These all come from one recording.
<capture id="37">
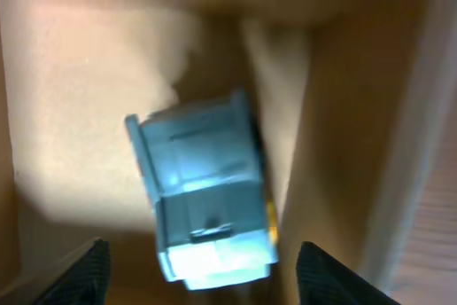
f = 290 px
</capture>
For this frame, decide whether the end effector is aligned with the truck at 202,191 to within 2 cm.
Yes
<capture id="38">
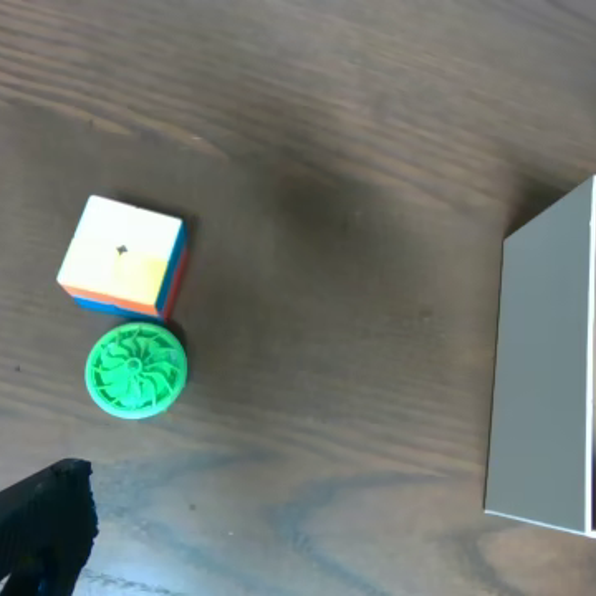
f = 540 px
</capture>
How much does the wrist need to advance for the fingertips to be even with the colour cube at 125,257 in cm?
19 cm
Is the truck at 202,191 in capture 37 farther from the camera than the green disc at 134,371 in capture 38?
No
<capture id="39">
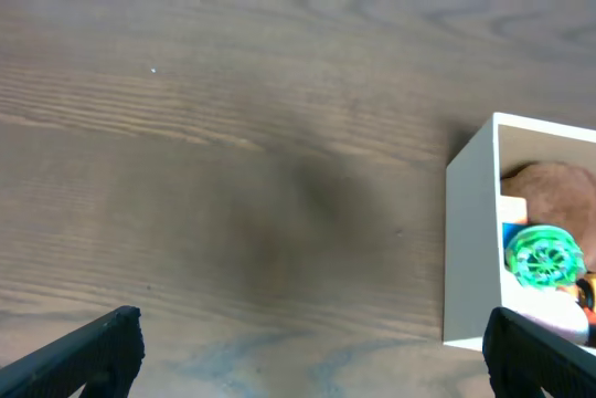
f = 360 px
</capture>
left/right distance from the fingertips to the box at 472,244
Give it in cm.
14 cm right
